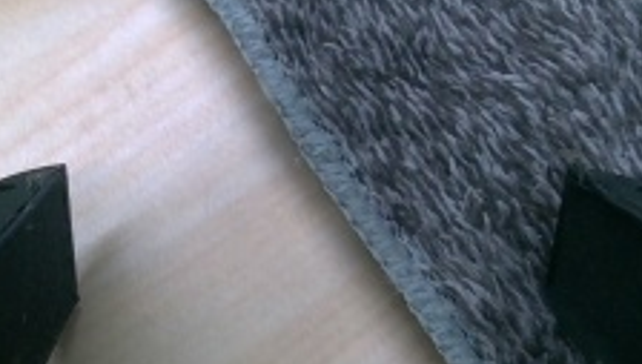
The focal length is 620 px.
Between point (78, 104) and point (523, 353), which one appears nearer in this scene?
point (523, 353)

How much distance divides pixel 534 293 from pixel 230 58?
0.209ft

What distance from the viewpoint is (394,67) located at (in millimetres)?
102

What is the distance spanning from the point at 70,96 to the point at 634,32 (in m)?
0.099

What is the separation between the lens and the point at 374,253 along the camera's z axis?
3.69 inches

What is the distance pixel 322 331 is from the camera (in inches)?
3.95

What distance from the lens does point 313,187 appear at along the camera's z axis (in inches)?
4.08

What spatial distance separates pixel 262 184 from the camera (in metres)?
0.108

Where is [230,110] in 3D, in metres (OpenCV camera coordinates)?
(-0.017, -0.013, 0.113)

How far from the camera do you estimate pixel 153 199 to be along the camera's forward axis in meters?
0.106

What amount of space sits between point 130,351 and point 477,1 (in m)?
0.082

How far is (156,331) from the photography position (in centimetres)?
9.8

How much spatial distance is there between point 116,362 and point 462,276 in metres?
0.055

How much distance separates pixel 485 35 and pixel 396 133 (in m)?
0.024

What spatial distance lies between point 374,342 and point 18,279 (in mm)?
55

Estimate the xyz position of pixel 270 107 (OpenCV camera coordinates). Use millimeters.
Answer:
(-9, -13, 107)

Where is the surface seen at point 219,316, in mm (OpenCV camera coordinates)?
(-17, 22, 100)

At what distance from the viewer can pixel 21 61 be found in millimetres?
113

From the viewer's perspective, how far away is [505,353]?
88mm
